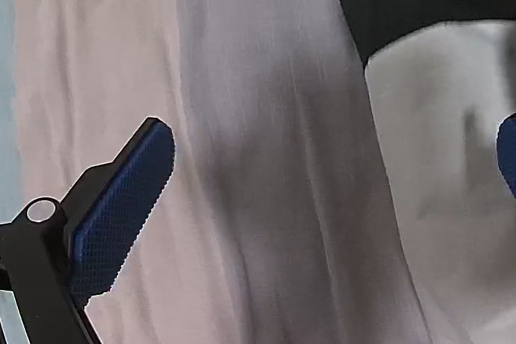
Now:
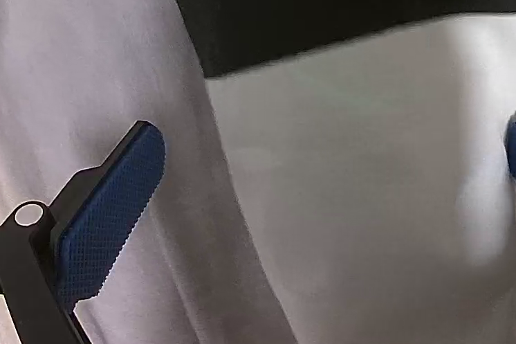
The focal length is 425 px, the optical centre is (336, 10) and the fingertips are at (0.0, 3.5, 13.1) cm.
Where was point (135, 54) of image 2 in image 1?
[312, 60]
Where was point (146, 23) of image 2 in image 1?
[323, 40]
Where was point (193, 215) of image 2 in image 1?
[340, 172]
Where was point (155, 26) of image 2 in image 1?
[329, 43]
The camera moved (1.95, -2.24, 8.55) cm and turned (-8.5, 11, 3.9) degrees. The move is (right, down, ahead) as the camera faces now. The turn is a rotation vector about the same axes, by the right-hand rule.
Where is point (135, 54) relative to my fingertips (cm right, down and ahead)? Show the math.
Same point in image 1: (312, 60)
Lens distortion: too large to triangulate
Estimated depth: about 15.3 cm
Right of the camera: about -7.9 cm
Down from the camera: about 1.7 cm
Offset = (right, down, depth) - fingertips = (-7.9, 1.7, 15.3) - (0.0, 3.5, 13.1) = (-7.9, -1.8, 2.2) cm
Would closing now pinch that exact spot? no
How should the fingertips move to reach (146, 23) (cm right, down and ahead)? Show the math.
Same point in image 1: (323, 40)
Lens distortion: too large to triangulate
Estimated depth: about 15.7 cm
Right of the camera: about -7.5 cm
Down from the camera: about 0.5 cm
Offset = (right, down, depth) - fingertips = (-7.5, 0.5, 15.7) - (0.0, 3.5, 13.1) = (-7.5, -3.0, 2.6) cm
Would closing now pinch that exact spot? no
